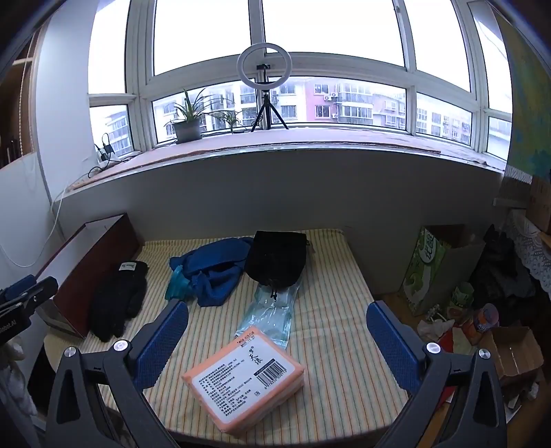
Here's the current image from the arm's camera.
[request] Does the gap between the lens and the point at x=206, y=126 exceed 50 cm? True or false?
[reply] True
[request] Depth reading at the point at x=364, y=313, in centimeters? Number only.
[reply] 27.9
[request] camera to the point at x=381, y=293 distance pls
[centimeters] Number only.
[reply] 59.9
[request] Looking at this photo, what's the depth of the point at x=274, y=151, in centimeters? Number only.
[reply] 38.2
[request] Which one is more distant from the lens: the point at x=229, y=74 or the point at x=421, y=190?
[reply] point at x=229, y=74
